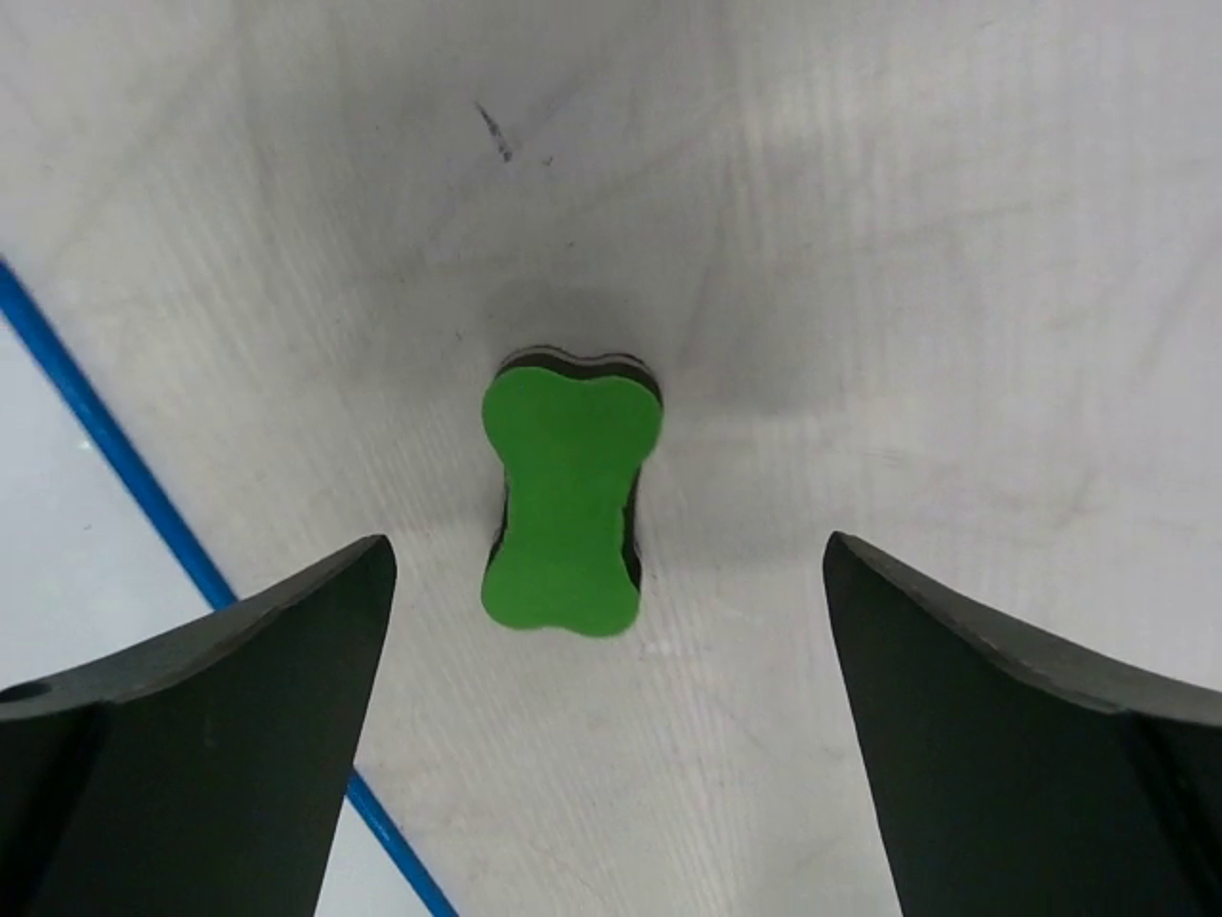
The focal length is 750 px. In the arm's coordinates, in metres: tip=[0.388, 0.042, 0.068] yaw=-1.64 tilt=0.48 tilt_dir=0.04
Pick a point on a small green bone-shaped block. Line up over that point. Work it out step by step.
Small green bone-shaped block: at (568, 501)
Where the gripper would land: (617, 477)
Error right in the picture ~ -0.013 m
Error up in the picture ~ -0.007 m
Picture right, in the arm's axes = (cos(yaw), sin(yaw)) = (cos(-1.64), sin(-1.64)) = (-0.069, -0.998)
Picture up, in the arm's axes = (-sin(yaw), cos(yaw)) = (0.998, -0.069)
Move = error right * picture right + error up * picture up = -0.013 * (-0.069, -0.998) + (-0.007) * (0.998, -0.069) = (-0.006, 0.013) m
New position = tip + move = (0.388, 0.042) + (-0.006, 0.013) = (0.382, 0.055) m
Distance to move = sqrt((-0.006)**2 + 0.013**2) = 0.014 m
Lined up already (within 0.02 m)? 0.014 < 0.02, so yes
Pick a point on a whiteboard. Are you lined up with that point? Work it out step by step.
Whiteboard: at (58, 514)
Where the gripper would land: (617, 477)
Error right in the picture ~ -0.170 m
Error up in the picture ~ -0.024 m
Picture right, in the arm's axes = (cos(yaw), sin(yaw)) = (cos(-1.64), sin(-1.64)) = (-0.069, -0.998)
Picture up, in the arm's axes = (-sin(yaw), cos(yaw)) = (0.998, -0.069)
Move = error right * picture right + error up * picture up = -0.170 * (-0.069, -0.998) + (-0.024) * (0.998, -0.069) = (-0.012, 0.171) m
New position = tip + move = (0.388, 0.042) + (-0.012, 0.171) = (0.376, 0.213) m
Distance to move = sqrt((-0.012)**2 + 0.171**2) = 0.171 m
Lined up (within 0.02 m)? 0.171 >= 0.02, so no
